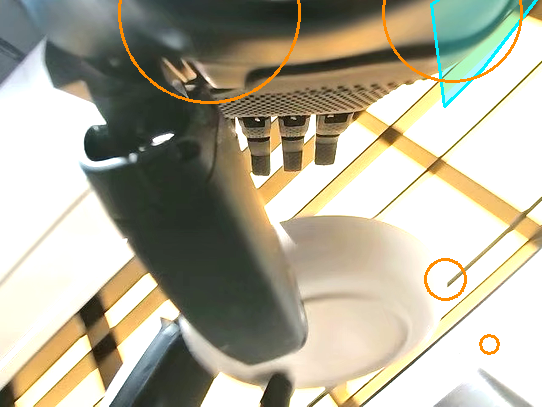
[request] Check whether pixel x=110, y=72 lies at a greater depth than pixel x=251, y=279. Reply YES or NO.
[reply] NO
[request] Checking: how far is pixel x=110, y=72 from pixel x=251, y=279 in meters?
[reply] 0.059
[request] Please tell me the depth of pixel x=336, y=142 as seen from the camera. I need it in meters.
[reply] 0.134
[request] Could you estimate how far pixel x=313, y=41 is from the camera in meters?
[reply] 0.048
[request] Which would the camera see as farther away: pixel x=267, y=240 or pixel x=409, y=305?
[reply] pixel x=409, y=305
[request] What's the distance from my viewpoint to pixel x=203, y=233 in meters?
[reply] 0.061
